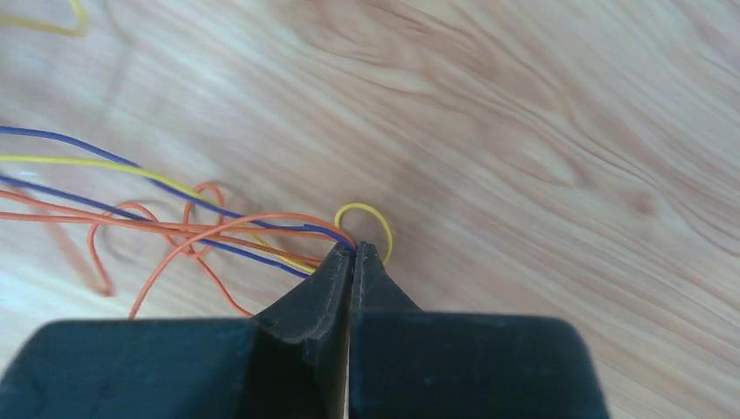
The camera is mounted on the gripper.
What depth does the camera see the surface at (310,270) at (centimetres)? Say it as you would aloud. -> Fifteen centimetres
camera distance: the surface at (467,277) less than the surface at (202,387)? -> No
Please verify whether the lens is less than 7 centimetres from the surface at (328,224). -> No
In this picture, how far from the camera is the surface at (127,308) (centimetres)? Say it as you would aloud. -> Sixteen centimetres
